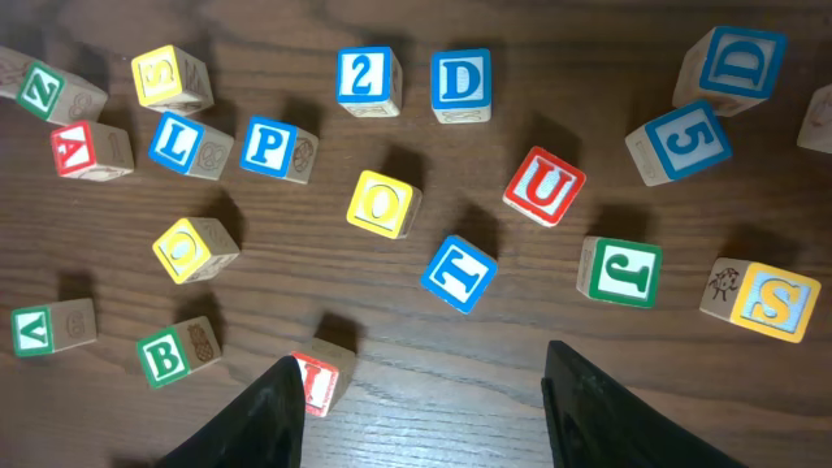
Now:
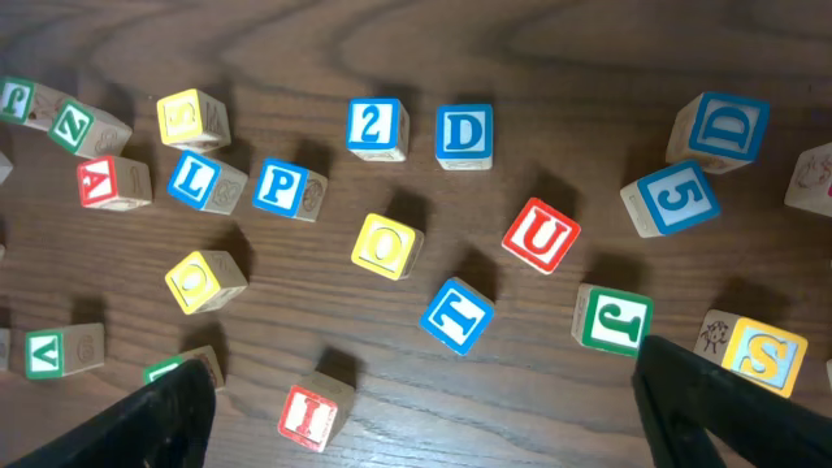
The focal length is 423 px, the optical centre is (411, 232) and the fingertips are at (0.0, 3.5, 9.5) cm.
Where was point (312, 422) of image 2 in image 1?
[313, 388]
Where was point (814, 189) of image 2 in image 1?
[828, 127]
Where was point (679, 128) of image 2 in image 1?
[688, 67]
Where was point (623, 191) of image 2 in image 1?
[628, 138]
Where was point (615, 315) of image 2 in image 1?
[623, 265]
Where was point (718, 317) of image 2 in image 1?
[727, 265]
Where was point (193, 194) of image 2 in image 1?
[176, 158]
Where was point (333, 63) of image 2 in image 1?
[318, 13]
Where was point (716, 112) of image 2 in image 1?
[729, 47]
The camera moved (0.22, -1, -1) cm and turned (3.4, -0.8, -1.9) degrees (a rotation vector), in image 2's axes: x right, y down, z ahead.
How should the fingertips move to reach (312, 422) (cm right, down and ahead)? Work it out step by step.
In image 1: (313, 388)
Lens distortion: small
Corrected for the turn = (313, 388) rotated by (-3.4, 0.8, 1.9) degrees = (311, 413)
Shift in y = 413 - 422 = -9 px, too small to triangulate
Estimated depth ≈ 23.4 cm
Right of the camera ≈ -5.6 cm
Down from the camera ≈ 10.6 cm
Offset = (right, down, depth) - fingertips = (-5.6, 10.6, 23.4) - (0.0, 3.5, 9.5) = (-5.6, 7.1, 13.9) cm
Would closing now pinch that exact spot? no
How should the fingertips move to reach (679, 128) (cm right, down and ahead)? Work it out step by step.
In image 1: (688, 67)
Lens distortion: small
Corrected for the turn = (688, 67) rotated by (-3.4, 0.8, 1.9) degrees = (696, 103)
Shift in y = 103 - 128 = -25 px
Pixels from centre = 103 - 232 = -129 px
Depth = (focal length × move down - pixels from centre × move ahead) / shift = (423 × (-1) - (-129) × (-1)) / (-25) = (-423 - 129) / (-25) = -552 / (-25) = 22.1 cm
Right of the camera = (x - centre x) × depth / focal length = (679 - 411) × 22.1 / 423 = 14.0 cm
Down from the camera = (y - centre y) × depth / focal length = (128 - 232) × 22.1 / 423 = -5.4 cm
Offset = (right, down, depth) - fingertips = (14.0, -5.4, 22.1) - (0.0, 3.5, 9.5) = (14.0, -8.9, 12.6) cm
Would closing now pinch that exact spot? no
